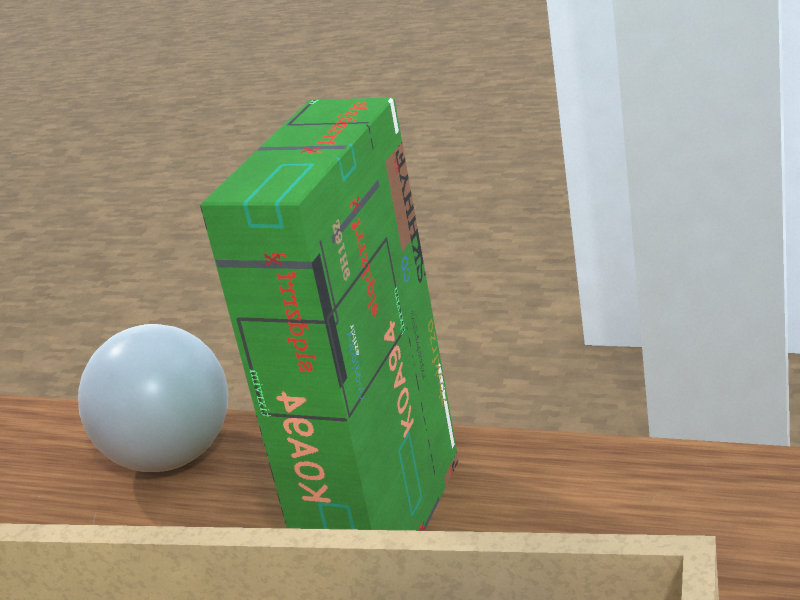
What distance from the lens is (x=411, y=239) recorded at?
47.9 centimetres

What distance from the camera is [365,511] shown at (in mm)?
446

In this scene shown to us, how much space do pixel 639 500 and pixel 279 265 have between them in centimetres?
18.8

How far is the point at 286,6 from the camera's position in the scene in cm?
457.3

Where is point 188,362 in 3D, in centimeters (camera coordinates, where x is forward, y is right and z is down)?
(54.2, -9.2, 2.7)

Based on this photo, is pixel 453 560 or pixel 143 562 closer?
pixel 453 560

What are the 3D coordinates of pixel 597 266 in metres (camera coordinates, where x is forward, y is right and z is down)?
(2.113, 0.336, -0.057)

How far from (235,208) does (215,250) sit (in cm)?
1.9

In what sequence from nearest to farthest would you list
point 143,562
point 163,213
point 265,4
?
point 143,562
point 163,213
point 265,4

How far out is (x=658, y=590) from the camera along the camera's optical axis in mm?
365

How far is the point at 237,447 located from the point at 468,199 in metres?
2.284

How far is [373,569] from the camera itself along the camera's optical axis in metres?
0.386

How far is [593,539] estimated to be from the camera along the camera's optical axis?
0.369m

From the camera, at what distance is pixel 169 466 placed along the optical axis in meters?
0.551

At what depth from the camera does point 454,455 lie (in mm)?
533

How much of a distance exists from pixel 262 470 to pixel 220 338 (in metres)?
1.918

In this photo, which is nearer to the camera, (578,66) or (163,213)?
(578,66)
